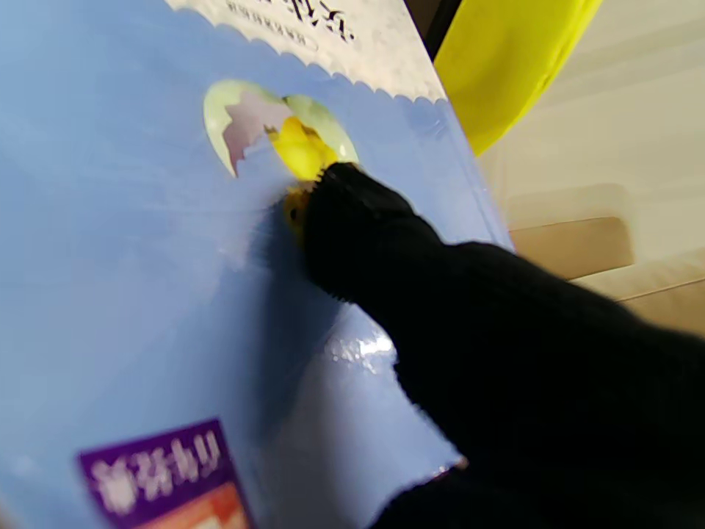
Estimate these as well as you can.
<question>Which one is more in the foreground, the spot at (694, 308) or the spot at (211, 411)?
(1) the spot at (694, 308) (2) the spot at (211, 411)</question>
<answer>(2) the spot at (211, 411)</answer>
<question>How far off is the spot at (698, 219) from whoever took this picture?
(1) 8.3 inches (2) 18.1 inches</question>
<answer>(2) 18.1 inches</answer>
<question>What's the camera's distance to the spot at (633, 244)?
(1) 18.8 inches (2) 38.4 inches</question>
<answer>(1) 18.8 inches</answer>
